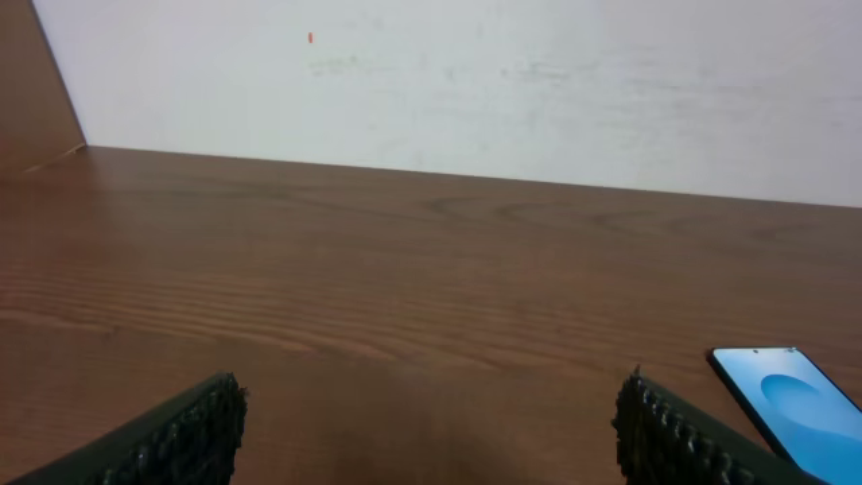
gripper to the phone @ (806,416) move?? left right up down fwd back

Right: 0.246 meters; down: 0.157 meters; forward: 0.137 meters.

